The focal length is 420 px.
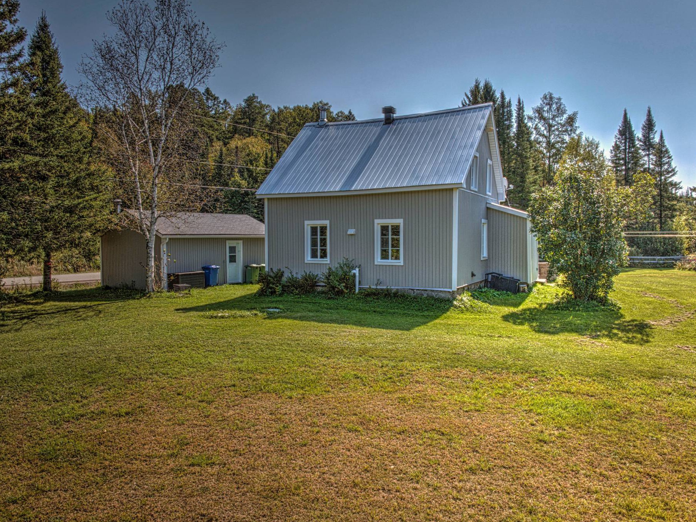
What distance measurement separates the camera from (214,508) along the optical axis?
3078 millimetres

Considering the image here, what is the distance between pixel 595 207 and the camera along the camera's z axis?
11108 mm

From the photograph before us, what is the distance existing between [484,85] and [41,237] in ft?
117

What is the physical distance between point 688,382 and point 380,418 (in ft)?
13.5

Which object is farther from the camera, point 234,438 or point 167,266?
point 167,266

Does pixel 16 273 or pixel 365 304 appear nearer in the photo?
pixel 365 304

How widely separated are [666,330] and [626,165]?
1512 inches

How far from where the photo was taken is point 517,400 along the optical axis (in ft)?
16.1

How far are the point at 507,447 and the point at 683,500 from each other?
127 centimetres

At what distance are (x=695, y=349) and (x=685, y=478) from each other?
4.58 metres

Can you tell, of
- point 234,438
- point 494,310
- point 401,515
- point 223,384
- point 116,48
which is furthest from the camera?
point 116,48

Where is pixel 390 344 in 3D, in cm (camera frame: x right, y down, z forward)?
(72, 144, 731)

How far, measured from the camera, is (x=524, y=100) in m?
35.6

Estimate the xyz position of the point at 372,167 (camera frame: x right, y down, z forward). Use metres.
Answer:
(0.76, -2.97, 13.45)

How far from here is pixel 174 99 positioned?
1469 cm

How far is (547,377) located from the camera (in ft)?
18.4

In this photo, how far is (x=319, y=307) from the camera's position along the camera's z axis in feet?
36.6

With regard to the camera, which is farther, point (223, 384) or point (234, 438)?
point (223, 384)

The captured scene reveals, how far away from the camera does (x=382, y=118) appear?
615 inches

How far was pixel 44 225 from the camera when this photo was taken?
474 inches

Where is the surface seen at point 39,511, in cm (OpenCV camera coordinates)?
(-230, 187, 308)

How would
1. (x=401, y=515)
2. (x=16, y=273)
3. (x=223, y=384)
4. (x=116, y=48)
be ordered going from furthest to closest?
1. (x=16, y=273)
2. (x=116, y=48)
3. (x=223, y=384)
4. (x=401, y=515)

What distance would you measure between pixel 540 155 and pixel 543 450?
34955 millimetres
